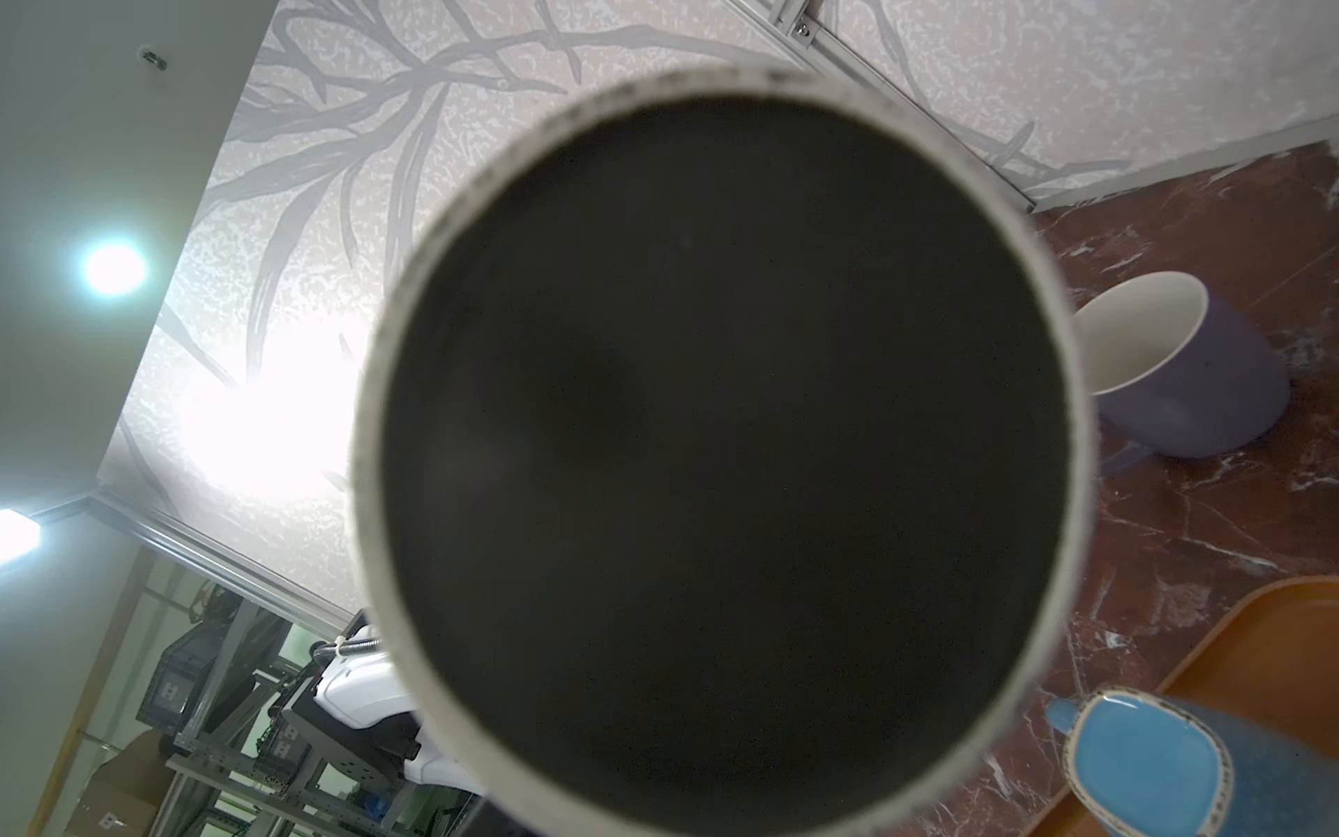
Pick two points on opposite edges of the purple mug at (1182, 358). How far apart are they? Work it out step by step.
True span ≈ 11.5 cm
Edges: (1167, 271), (1201, 458)
Span in pixels = √((1201 − 1167)² + (458 − 271)²) = 190 px
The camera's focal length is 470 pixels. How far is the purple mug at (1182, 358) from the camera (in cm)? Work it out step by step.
Distance = focal length × true span / span in pixels = 470 × 11.5 / 190 = 28.4 cm
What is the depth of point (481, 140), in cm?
63.0
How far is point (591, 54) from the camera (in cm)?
61.2
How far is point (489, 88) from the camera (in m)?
0.62
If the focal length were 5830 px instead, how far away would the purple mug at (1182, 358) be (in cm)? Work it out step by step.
Distance = focal length × true span / span in pixels = 5830 × 11.5 / 190 = 352.9 cm
